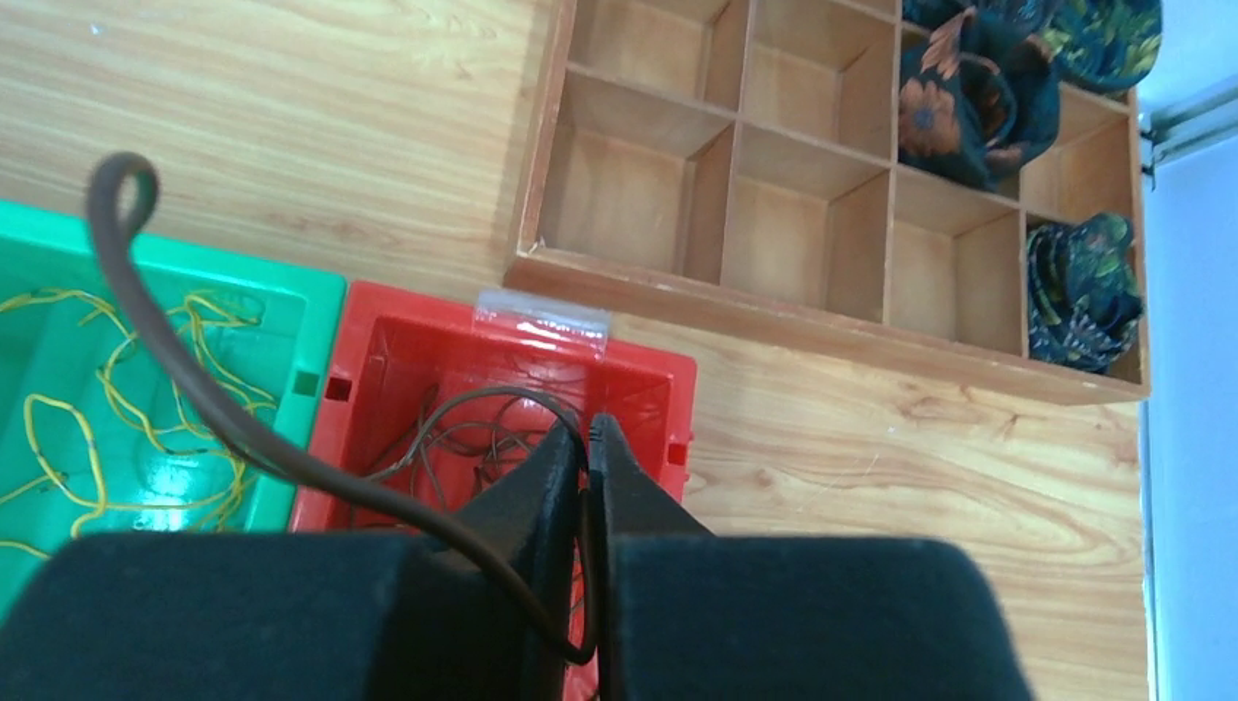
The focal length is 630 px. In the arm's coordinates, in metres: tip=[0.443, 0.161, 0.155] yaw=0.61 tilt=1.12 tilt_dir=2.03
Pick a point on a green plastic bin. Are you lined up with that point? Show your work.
Green plastic bin: pixel (53, 349)
Going straight down, the gripper lands at: (511, 459)
Error right in the picture ≈ -0.171 m
Error up in the picture ≈ 0.036 m
Picture right, in the arm's axes = (cos(yaw), sin(yaw)) = (cos(0.61), sin(0.61)) = (0.820, 0.573)
Picture up, in the arm's axes = (-sin(yaw), cos(yaw)) = (-0.573, 0.820)
Move = error right × picture right + error up × picture up = -0.171 × (0.820, 0.573) + 0.036 × (-0.573, 0.820) = (-0.161, -0.068) m
Goal = tip + move = (0.443, 0.161) + (-0.161, -0.068) = (0.282, 0.093) m
Distance to move = √((-0.161)² + (-0.068)²) = 0.175 m
Lined up (within 0.02 m)? 0.175 ≥ 0.02, so no
